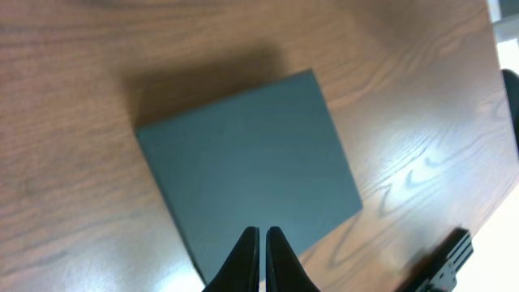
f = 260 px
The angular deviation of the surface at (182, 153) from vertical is 87°.
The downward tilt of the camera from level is 63°.
